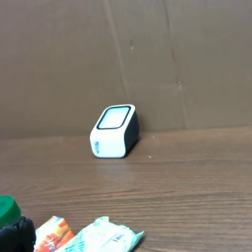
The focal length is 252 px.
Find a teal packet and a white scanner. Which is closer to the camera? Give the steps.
Teal packet: at (93, 248), depth ≈ 31.0 cm
White scanner: at (115, 129), depth ≈ 57.2 cm
Compare the depths: 31.0 < 57.2
Answer: teal packet
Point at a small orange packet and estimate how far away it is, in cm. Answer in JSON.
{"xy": [52, 237], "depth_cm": 31.0}
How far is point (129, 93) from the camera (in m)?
0.673
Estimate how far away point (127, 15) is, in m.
0.583
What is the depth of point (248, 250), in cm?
29.8
